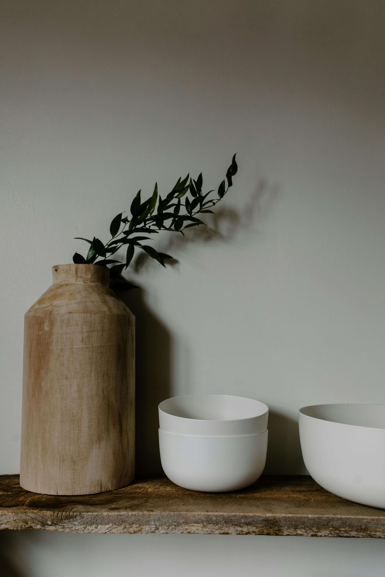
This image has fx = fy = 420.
### How long do you think the light wood vase at (x=77, y=387) is? (in cm) Round it.
29 cm

### Okay, and how long is the wide white bowl at (x=213, y=415)? (in cm) Round it.
15 cm

### Tell which is farther away: the white ceramic bowl at (x=213, y=441) or the green leafy branch at (x=153, y=222).
the green leafy branch

